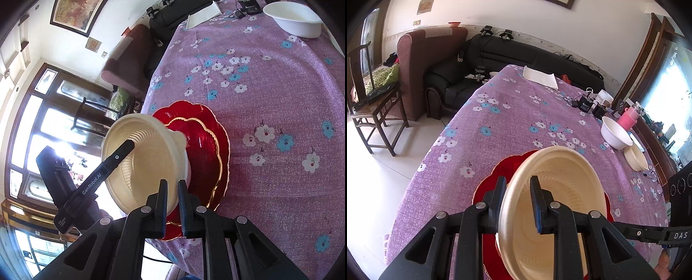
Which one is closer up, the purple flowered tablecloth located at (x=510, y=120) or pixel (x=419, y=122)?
the purple flowered tablecloth located at (x=510, y=120)
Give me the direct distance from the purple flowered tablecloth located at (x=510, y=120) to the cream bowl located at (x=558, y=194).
19.8 centimetres
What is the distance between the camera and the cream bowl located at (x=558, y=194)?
14.2 centimetres
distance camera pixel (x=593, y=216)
6.0 centimetres
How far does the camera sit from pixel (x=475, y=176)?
17.9 centimetres
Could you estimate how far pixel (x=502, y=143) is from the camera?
24.0 centimetres
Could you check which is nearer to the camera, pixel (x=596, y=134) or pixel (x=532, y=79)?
pixel (x=596, y=134)
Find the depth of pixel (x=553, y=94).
50.9 centimetres
